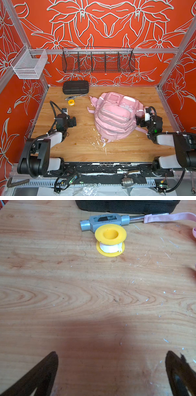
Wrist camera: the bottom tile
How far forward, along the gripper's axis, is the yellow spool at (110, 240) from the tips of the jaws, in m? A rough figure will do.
0.15
